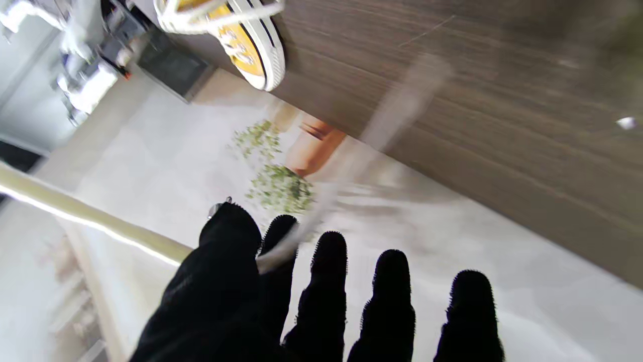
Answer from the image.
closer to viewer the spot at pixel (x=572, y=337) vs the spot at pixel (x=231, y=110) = The spot at pixel (x=572, y=337).
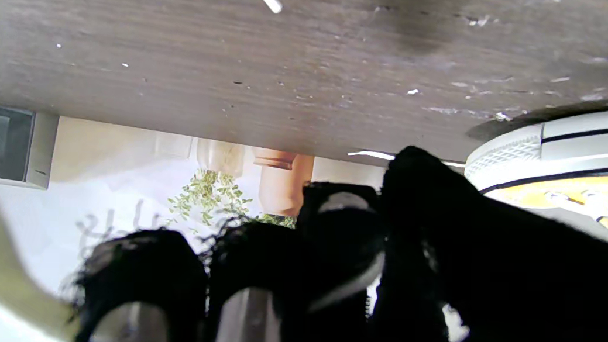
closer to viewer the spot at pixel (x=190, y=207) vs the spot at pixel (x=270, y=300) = The spot at pixel (x=270, y=300).
